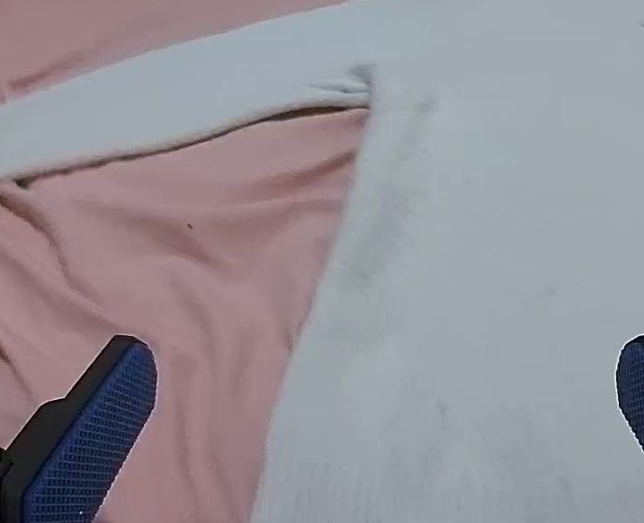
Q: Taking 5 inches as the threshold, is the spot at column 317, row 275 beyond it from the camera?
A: yes
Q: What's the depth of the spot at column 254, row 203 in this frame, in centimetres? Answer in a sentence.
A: Relative to the camera, the spot at column 254, row 203 sits at a depth of 29.2 centimetres.
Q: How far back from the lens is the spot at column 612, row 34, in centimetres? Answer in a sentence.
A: The camera is separated from the spot at column 612, row 34 by 39.3 centimetres.
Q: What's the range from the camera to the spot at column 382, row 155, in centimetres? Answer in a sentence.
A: Seen from the camera, the spot at column 382, row 155 lies at a depth of 28.9 centimetres.
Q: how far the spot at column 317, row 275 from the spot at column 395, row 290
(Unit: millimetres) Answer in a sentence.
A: The spot at column 395, row 290 lies at a distance from the spot at column 317, row 275 of about 37 millimetres.
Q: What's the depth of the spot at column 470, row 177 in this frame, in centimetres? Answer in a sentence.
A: From the viewpoint of this photo, the spot at column 470, row 177 is 29.5 centimetres away.
